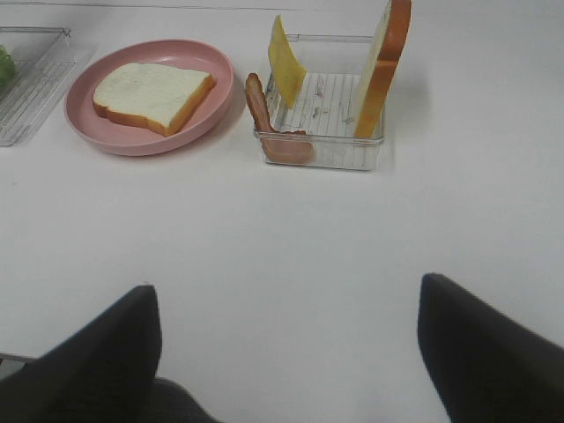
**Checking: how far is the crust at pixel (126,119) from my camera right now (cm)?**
About 52 centimetres.

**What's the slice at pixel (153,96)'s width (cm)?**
About 13 centimetres.

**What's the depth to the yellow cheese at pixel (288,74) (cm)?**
About 54 centimetres.

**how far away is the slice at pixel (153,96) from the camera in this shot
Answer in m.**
About 0.53 metres.

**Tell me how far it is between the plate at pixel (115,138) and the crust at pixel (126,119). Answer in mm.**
About 27 millimetres.

